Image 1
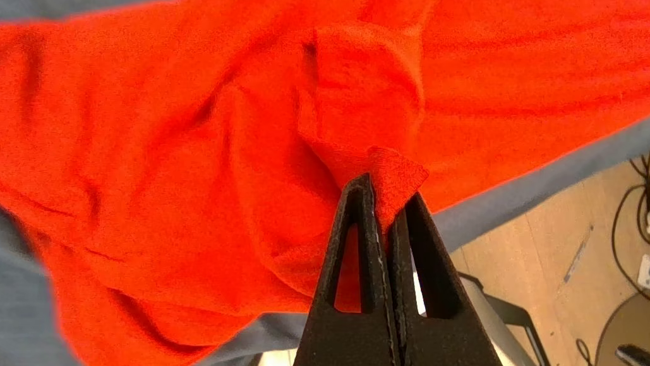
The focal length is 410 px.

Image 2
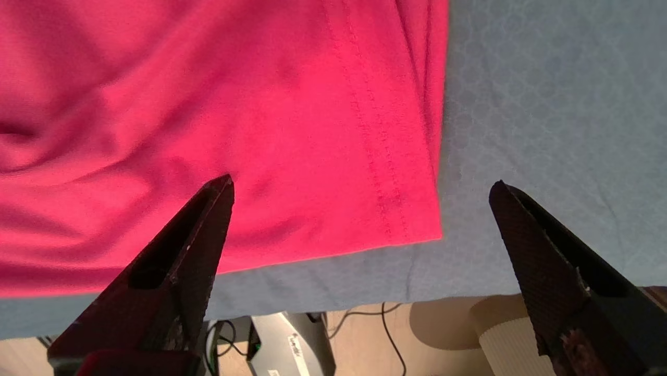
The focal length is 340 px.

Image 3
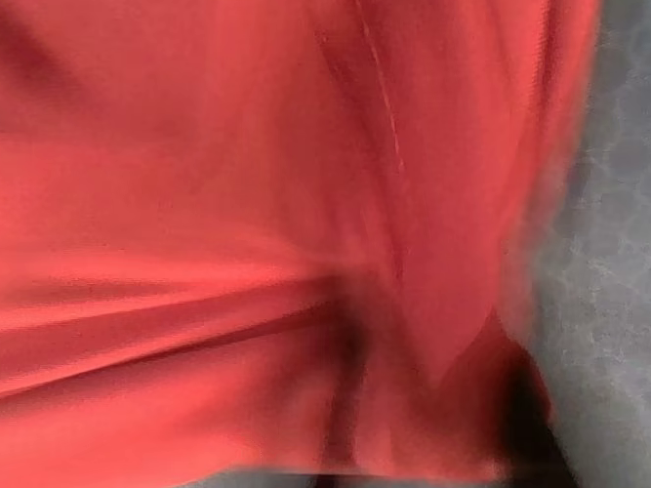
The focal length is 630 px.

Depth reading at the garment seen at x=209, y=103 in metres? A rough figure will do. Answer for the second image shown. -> roughly 0.12 m
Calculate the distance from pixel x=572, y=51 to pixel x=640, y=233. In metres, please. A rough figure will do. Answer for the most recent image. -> roughly 0.04 m
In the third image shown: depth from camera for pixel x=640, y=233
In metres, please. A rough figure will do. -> roughly 0.11 m
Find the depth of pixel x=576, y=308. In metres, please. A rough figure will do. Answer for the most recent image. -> roughly 0.11 m
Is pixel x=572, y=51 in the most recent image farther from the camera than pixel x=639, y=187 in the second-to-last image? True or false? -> false
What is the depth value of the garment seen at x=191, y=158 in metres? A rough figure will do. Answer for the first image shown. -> roughly 0.21 m
